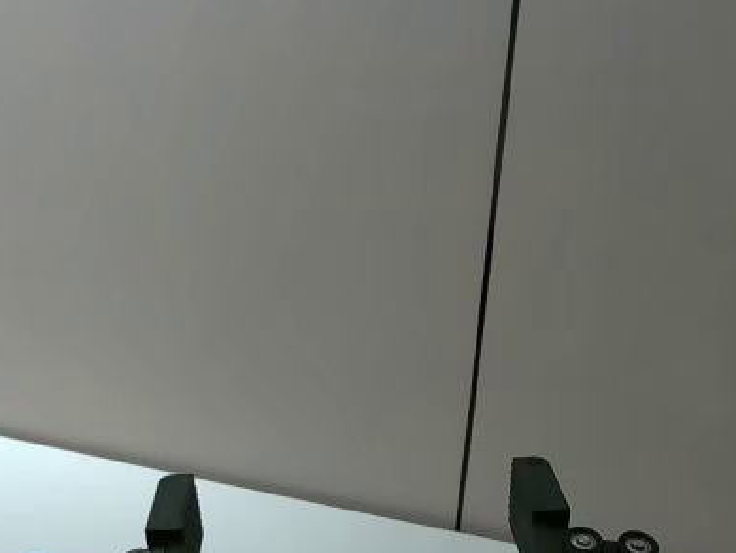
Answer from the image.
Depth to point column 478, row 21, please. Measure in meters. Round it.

The depth is 0.45 metres.

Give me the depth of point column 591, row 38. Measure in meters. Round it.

0.44 metres from the camera.

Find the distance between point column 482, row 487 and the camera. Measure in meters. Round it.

Estimated at 0.57 metres.

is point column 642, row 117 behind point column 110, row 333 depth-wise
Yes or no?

No.

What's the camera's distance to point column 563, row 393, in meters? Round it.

I'd say 0.52 metres.

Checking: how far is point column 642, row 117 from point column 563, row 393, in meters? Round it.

Approximately 0.19 metres.

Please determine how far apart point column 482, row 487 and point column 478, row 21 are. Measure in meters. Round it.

Just about 0.34 metres.

